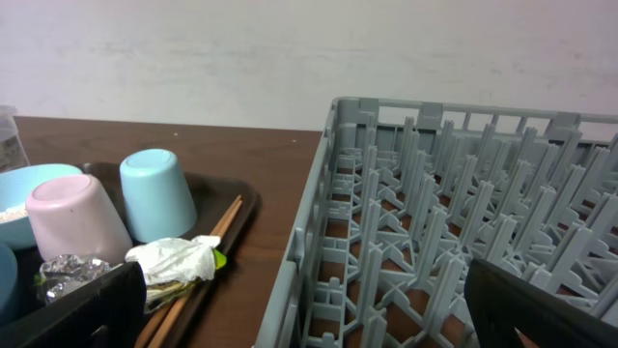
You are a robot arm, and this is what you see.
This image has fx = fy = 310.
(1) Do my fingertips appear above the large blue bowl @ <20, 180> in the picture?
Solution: No.
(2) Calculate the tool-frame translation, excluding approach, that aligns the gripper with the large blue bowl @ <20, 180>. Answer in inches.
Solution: Shift 12.8 in to the left and 3.3 in down.
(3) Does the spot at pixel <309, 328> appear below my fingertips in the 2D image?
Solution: Yes.
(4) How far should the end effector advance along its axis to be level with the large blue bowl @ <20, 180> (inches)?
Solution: 9.5 in.
